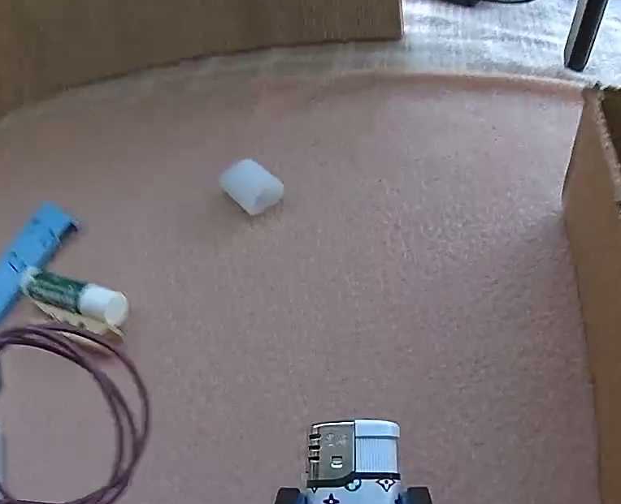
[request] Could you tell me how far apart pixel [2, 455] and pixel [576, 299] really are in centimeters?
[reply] Straight line: 26.4 centimeters.
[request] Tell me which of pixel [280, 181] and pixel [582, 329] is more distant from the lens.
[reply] Farther: pixel [280, 181]
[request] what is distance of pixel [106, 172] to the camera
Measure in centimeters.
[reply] It's roughly 29.6 centimeters from the lens.
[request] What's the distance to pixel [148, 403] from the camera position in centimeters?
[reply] The depth is 19.1 centimeters.
